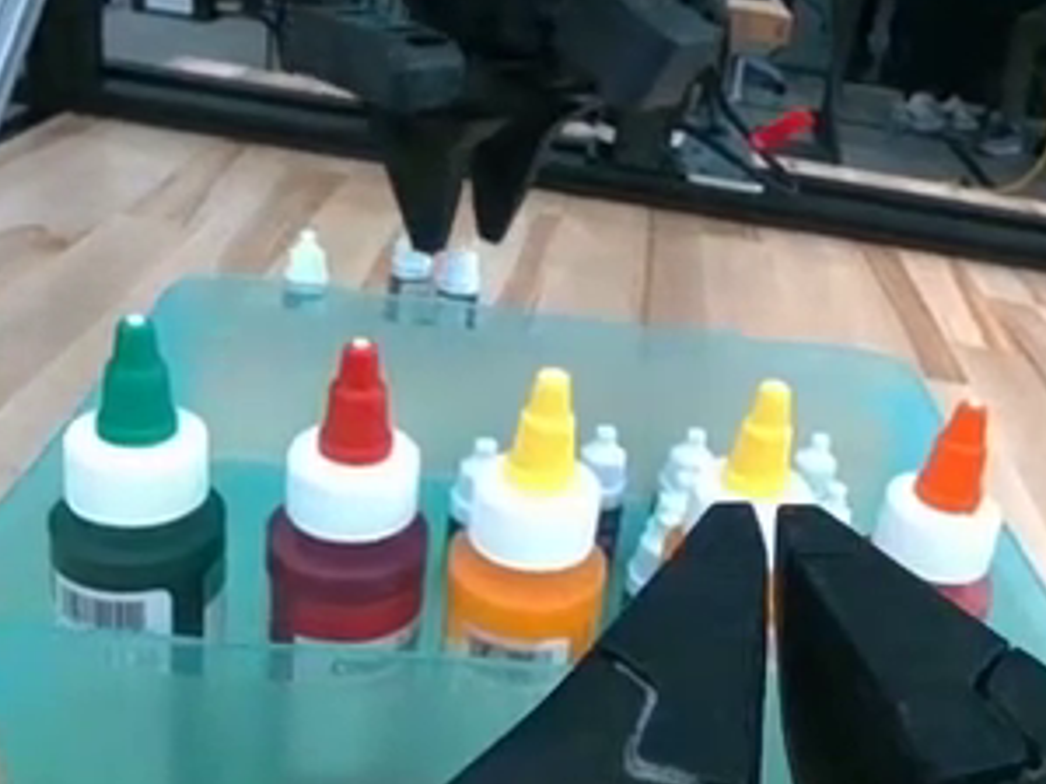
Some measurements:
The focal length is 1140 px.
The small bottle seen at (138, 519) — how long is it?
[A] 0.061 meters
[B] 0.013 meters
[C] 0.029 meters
[A] 0.061 meters
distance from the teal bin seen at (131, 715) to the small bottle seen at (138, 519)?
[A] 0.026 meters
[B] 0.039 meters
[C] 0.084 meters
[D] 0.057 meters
[B] 0.039 meters
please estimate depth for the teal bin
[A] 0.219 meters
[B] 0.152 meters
[A] 0.219 meters
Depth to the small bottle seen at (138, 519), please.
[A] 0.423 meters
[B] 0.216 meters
[B] 0.216 meters
